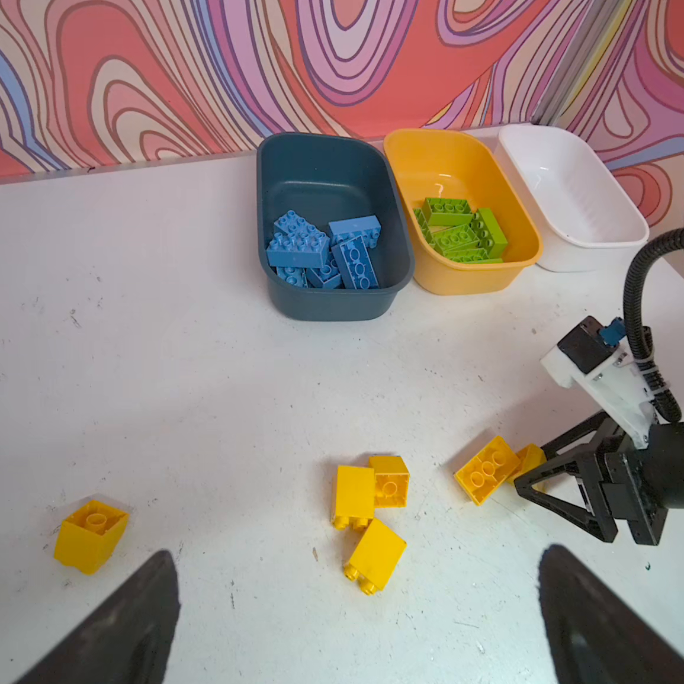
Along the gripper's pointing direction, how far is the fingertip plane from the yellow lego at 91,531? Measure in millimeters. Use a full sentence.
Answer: Along the gripper's pointing direction, the yellow lego at 91,531 lies ahead of the fingertips by 138 mm.
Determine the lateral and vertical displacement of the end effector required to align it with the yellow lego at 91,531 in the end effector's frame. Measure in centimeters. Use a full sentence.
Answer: The sideways and vertical offset from the gripper's axis to the yellow lego at 91,531 is 18.3 cm left and 14.6 cm down.
